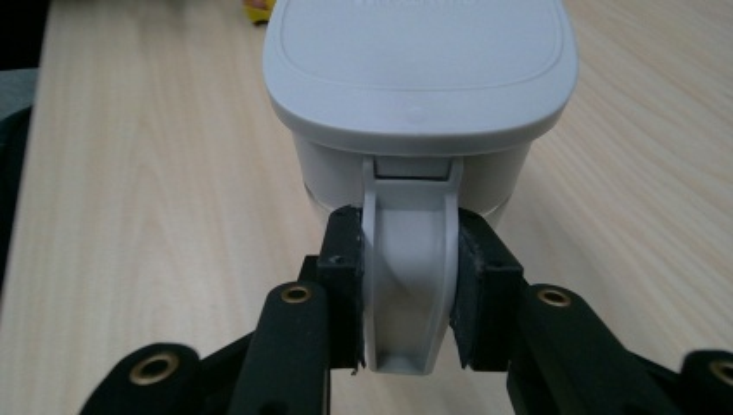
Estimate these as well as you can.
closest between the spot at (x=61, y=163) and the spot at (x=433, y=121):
spot at (x=433, y=121)
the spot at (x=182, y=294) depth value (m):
0.177
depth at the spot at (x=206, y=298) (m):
0.175
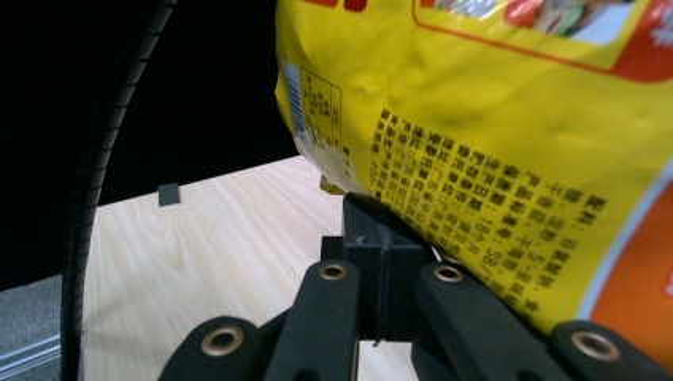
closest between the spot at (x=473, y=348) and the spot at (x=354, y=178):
spot at (x=473, y=348)
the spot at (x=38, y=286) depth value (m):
1.080
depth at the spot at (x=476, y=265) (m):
0.066
